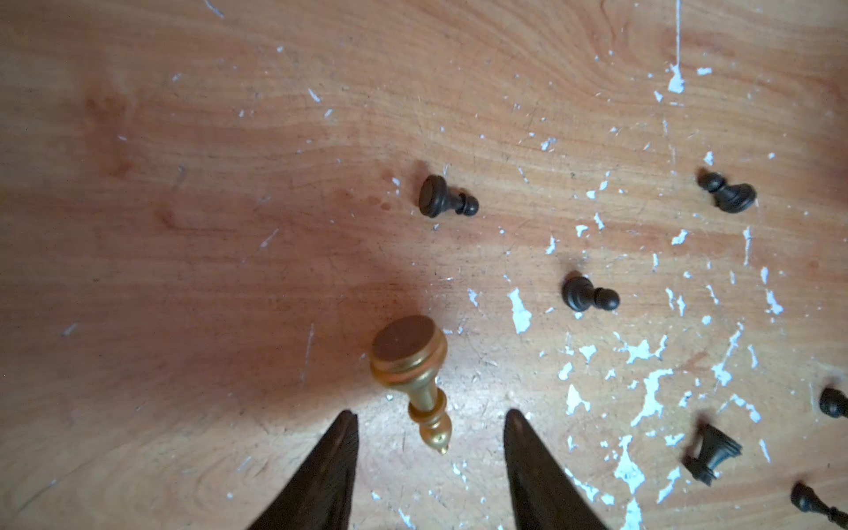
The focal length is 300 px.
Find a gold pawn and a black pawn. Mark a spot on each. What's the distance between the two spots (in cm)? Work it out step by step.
Gold pawn: at (407, 356), depth ≈ 10.0 cm
Black pawn: at (437, 199), depth ≈ 11.3 cm
Gap across the image ≈ 5.3 cm
Depth gap = 11.3 - 10.0 = 1.3 cm
Distance = sqrt(gap across the image^2 + depth gap^2) = sqrt(5.3^2 + 1.3^2) = 5.5 cm
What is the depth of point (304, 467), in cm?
7.0
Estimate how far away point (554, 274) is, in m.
0.142
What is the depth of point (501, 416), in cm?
14.0
